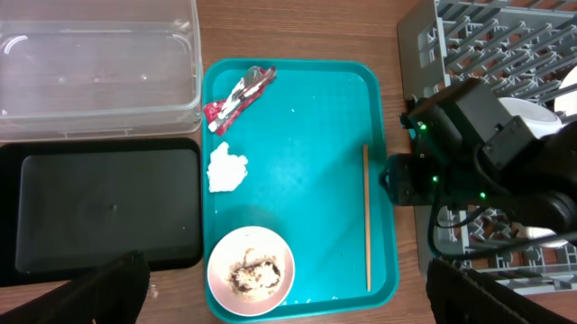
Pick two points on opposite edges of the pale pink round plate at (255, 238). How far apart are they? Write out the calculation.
True size ≈ 12.1 cm
Edges: (207, 271), (294, 271)
Size in the image = 294 - 207 = 87 px
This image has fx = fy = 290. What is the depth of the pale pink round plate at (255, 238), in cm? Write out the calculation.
Depth = focal length × true size / size in the image = 290 × 12.1 / 87 = 40.3 cm
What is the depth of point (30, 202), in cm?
41.5
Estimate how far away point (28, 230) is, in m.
0.410
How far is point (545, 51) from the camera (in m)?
0.579
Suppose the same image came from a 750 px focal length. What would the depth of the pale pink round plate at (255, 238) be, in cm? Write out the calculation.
Depth = focal length × true size / size in the image = 750 × 12.1 / 87 = 104.3 cm
